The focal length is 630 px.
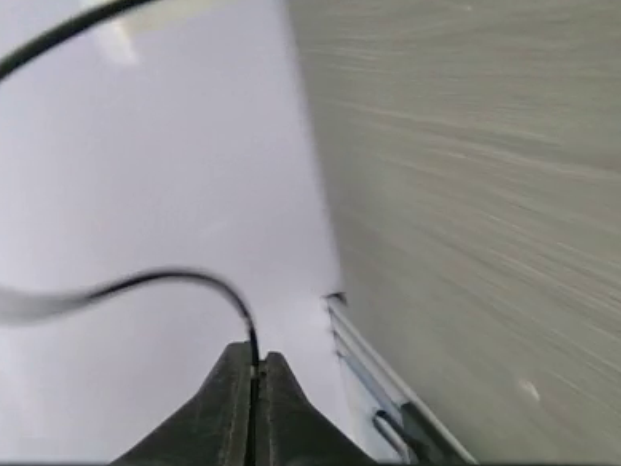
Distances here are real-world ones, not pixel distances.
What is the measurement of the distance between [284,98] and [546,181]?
1.359 ft

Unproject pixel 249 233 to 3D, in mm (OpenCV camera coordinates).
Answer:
(-66, 2, 670)

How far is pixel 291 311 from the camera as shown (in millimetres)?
710

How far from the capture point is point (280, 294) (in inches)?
27.57

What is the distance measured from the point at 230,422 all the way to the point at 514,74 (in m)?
0.213

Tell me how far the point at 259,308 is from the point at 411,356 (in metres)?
0.252

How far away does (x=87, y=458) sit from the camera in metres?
0.689

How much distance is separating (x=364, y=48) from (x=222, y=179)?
0.281 m

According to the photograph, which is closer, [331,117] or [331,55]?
[331,55]

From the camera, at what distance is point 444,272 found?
1.249ft

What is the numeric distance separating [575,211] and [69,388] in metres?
0.580

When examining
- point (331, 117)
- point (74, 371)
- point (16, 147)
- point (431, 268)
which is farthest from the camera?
point (74, 371)

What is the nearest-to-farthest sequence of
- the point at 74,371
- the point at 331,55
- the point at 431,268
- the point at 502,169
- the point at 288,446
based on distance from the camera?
the point at 288,446 → the point at 502,169 → the point at 431,268 → the point at 331,55 → the point at 74,371

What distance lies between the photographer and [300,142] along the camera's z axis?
2.155ft

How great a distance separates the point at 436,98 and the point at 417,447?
0.289 metres

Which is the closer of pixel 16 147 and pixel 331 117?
pixel 331 117

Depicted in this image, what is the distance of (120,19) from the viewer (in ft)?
0.886

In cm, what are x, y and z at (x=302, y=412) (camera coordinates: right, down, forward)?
(-0.1, 2.9, 9.8)

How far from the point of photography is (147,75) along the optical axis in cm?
59.8

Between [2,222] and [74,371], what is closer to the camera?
[2,222]

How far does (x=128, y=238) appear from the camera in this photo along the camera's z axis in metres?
0.634

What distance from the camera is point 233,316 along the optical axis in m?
0.692

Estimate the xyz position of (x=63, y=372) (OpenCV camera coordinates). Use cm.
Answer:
(-26.9, 15.2, 65.3)
